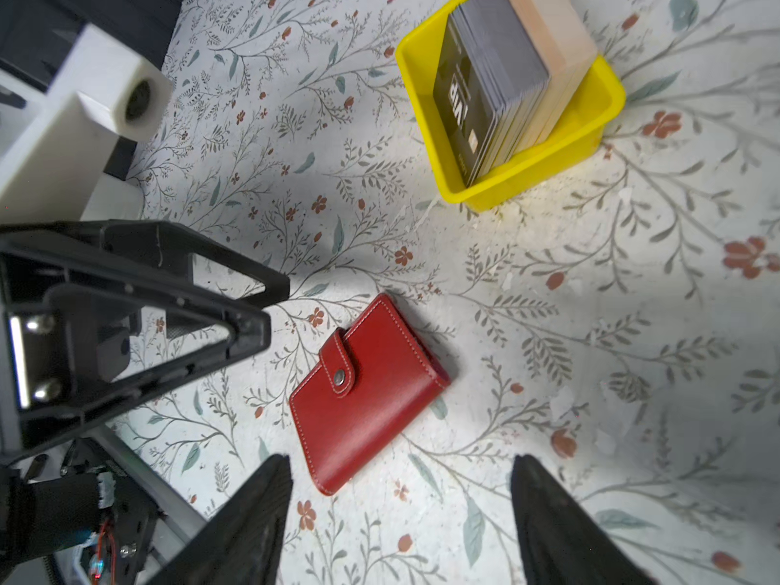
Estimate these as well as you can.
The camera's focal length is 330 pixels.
**Should the camera pan right to bring the yellow tray at x=599, y=100 to the centre of the shot?**
yes

**Counting pixel columns from the left edge, does the yellow tray at x=599, y=100 come after the middle column?**
yes

